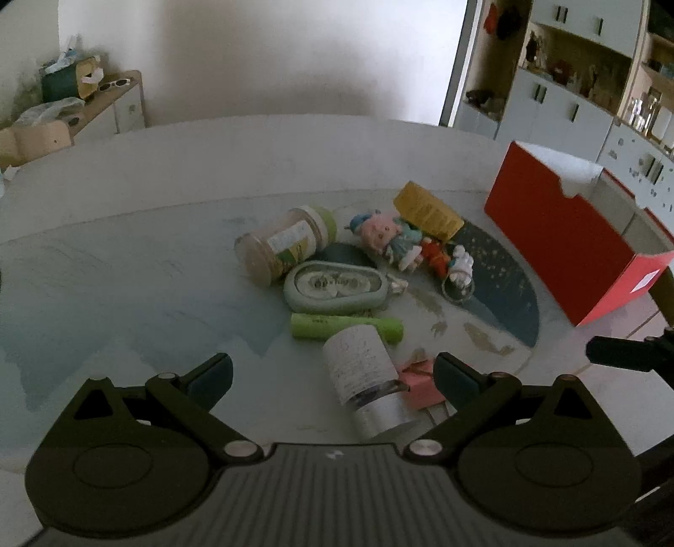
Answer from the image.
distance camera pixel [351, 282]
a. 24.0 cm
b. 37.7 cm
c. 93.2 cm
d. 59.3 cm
a

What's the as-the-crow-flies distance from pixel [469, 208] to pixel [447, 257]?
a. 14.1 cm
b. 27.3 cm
a

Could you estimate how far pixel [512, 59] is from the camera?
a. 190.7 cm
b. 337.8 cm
a

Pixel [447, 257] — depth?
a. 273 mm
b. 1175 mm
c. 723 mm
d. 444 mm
a

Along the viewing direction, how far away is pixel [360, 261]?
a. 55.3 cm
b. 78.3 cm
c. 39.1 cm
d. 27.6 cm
d

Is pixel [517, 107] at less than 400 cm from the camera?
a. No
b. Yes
b

